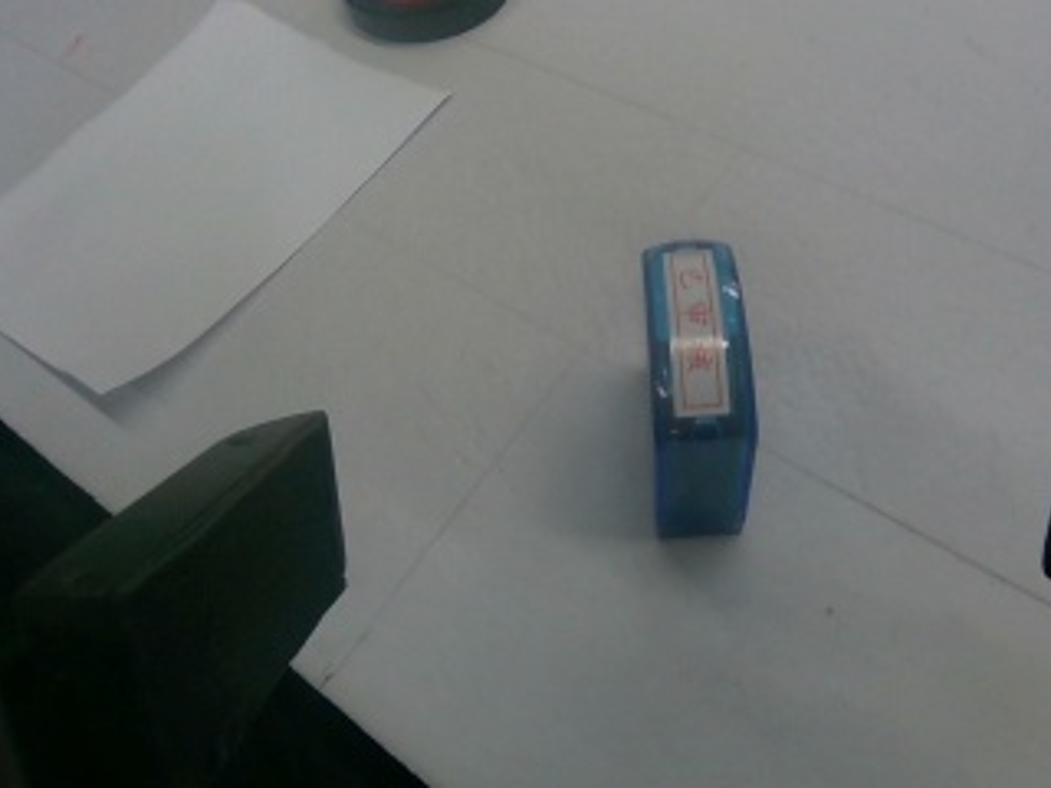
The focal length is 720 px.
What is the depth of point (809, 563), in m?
0.173
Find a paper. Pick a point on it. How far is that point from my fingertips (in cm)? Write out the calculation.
Where the fingertips would meet: pixel (682, 434), depth ~ 11.2 cm
Paper: pixel (169, 205), depth ~ 24.2 cm
Ahead = object depth - fingertip depth = 24.2 - 11.2 = 13.0 cm
Right of the fingertips ~ -16.5 cm
Down from the fingertips ~ -7.1 cm
Straight-line distance = sqrt(ahead**2 + right**2 + down**2) = sqrt(13.0**2 + (-16.5)**2 + (-7.1)**2) = 22.2 cm
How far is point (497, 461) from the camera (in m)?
0.191
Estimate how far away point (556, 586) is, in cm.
17.5
